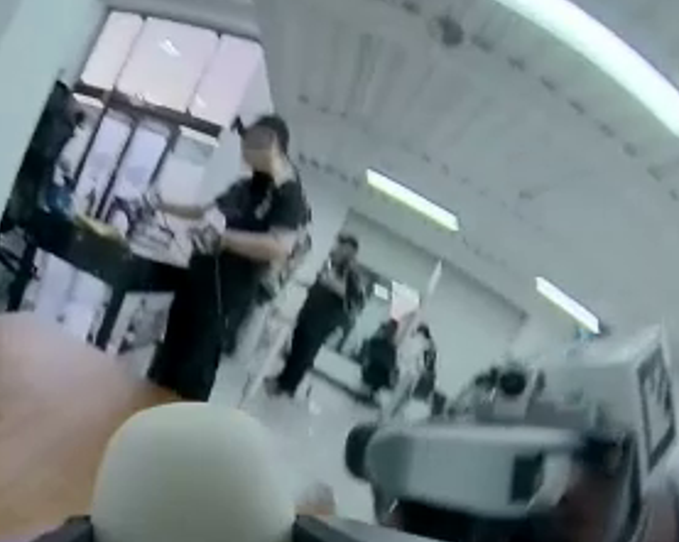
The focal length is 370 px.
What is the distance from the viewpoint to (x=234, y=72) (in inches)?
239.42

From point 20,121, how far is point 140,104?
632.0 centimetres

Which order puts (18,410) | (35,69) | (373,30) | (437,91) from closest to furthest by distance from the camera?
(18,410), (35,69), (373,30), (437,91)

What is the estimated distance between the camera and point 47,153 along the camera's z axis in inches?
59.11

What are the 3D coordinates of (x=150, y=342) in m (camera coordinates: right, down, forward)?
(-1.105, 0.408, 1.977)

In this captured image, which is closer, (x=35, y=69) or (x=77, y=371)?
(x=77, y=371)

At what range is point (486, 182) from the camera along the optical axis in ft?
13.885

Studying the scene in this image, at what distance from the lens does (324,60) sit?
11.125 ft

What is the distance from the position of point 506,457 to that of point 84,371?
51.6 centimetres

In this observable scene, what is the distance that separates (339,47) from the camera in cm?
314.0

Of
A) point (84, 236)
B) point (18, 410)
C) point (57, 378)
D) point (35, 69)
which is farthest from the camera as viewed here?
point (84, 236)

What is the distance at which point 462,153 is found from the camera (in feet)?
12.990

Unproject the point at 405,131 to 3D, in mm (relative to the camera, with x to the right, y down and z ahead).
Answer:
(728, -1448, 4075)

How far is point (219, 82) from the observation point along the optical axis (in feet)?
19.832

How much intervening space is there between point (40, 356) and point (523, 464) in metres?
0.538

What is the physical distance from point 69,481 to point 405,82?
3.648 meters

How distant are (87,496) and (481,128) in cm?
381.0

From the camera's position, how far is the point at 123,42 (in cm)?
573.5

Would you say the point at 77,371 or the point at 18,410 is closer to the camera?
the point at 18,410

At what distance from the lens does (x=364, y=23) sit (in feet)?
8.594

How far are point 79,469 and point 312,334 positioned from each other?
3658 millimetres

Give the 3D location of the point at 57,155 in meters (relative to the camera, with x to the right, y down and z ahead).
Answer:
(-1.400, -0.691, 1.564)

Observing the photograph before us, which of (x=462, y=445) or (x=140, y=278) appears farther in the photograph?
(x=140, y=278)
